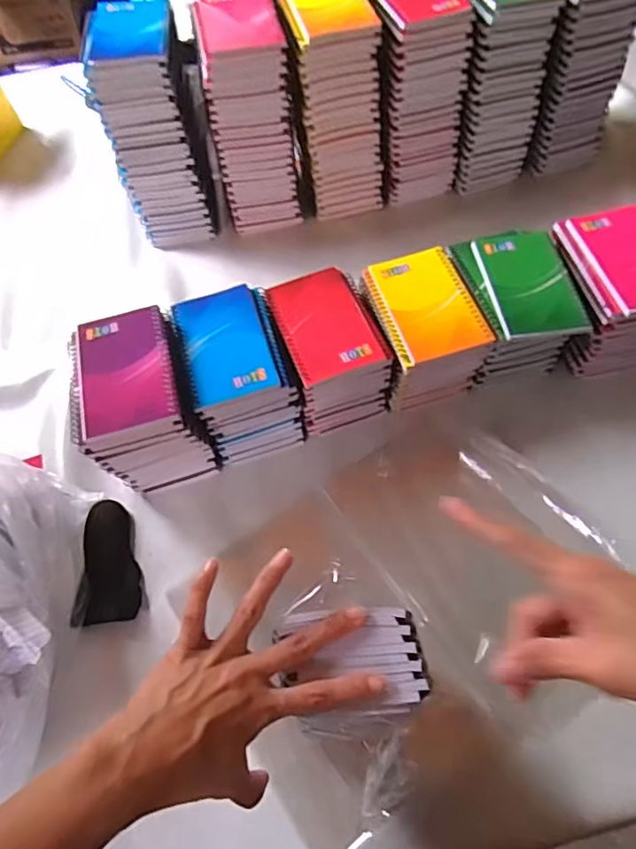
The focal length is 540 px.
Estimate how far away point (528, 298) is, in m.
0.54
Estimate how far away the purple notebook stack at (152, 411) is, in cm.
54.4
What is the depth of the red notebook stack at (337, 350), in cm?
58.1
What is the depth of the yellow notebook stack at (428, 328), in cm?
58.2
